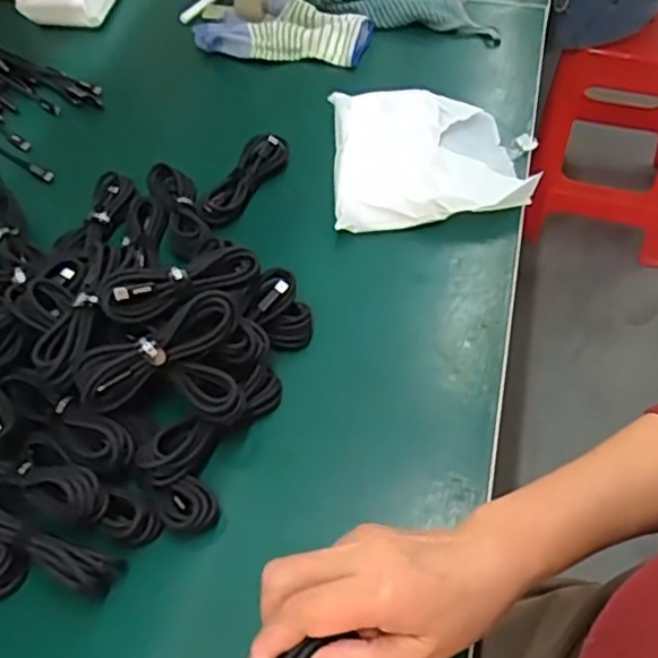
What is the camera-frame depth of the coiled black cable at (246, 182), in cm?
60.8
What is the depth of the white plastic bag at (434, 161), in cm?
63.6
